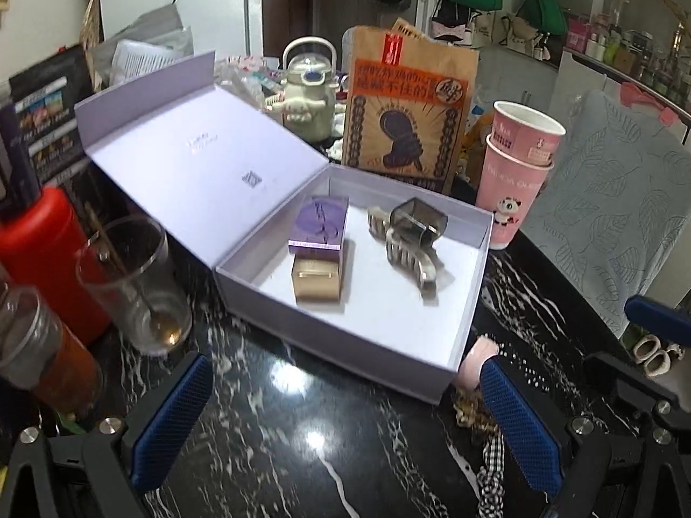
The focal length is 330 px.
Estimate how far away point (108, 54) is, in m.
0.403
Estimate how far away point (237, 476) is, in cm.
20.4
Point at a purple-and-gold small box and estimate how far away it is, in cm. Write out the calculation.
Position in the image: (319, 246)
Endpoints: (288, 246), (342, 250)
Span in the image = √((342 − 288)² + (250 − 246)²) = 54 px
Actual span ≈ 5.1 cm
Distance from the camera = focal length × actual span ÷ span in the image = 330 × 5.1 ÷ 54 = 31.2 cm
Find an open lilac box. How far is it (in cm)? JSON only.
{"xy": [361, 354], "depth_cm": 25.4}
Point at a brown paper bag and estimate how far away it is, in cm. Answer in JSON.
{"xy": [407, 112], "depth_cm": 36.7}
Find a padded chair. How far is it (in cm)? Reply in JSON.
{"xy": [614, 198], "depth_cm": 62.6}
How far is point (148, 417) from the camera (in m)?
0.070
